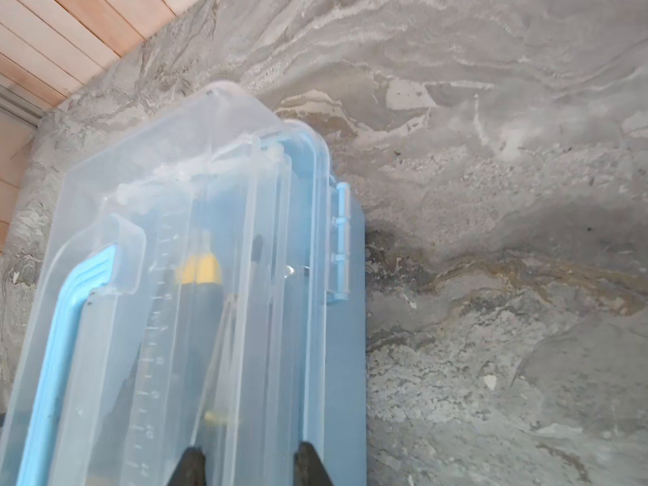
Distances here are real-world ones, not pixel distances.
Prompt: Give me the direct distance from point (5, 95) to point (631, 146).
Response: 86.9 cm

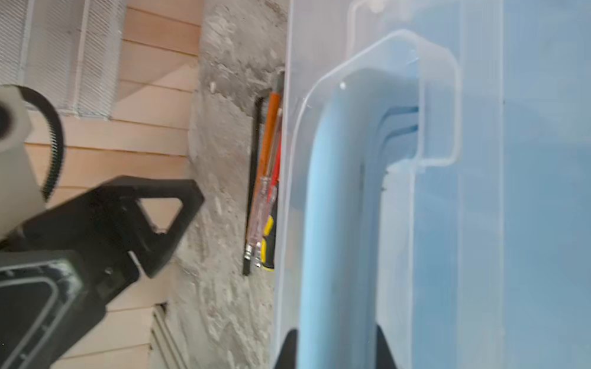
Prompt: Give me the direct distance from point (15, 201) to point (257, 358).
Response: 29.2 cm

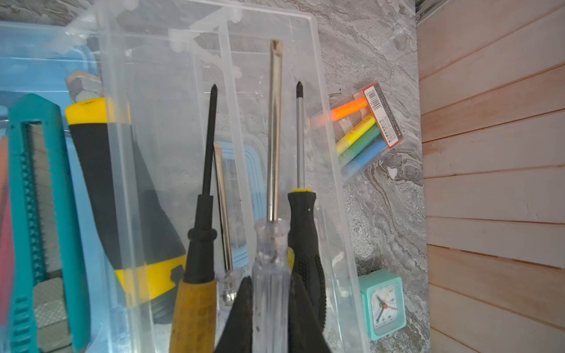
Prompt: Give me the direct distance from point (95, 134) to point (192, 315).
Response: 11.6 cm

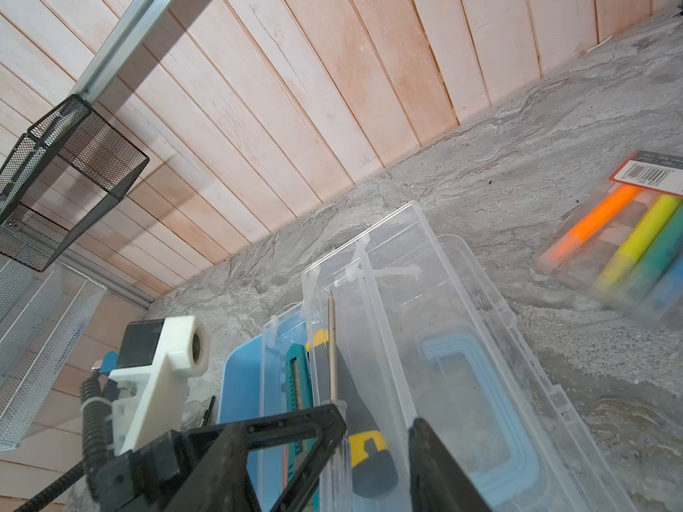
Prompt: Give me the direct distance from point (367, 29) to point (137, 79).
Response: 37.1 cm

